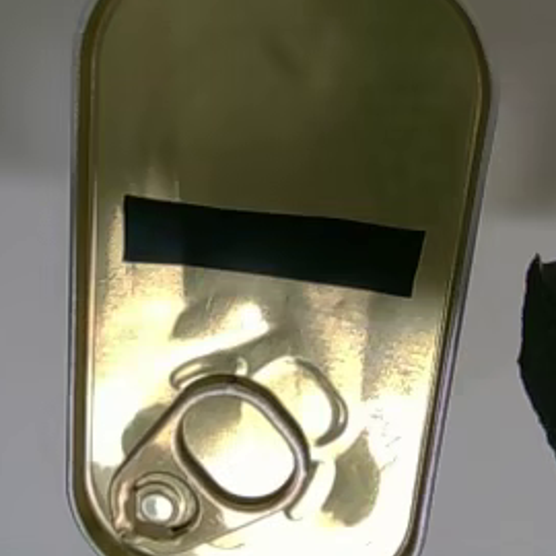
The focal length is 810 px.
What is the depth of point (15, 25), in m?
0.159
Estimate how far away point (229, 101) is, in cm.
11.3
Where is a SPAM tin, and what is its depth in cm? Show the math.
Location: (279, 106)
Opposite edges: (70, 256), (463, 296)
Apparent span = sqrt((463 - 70)**2 + (296 - 256)**2) = 395 px
True span ~ 5.9 cm
Depth = focal length * true span / apparent span = 810 * 5.9 / 395 = 12.1 cm
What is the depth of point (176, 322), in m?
0.124
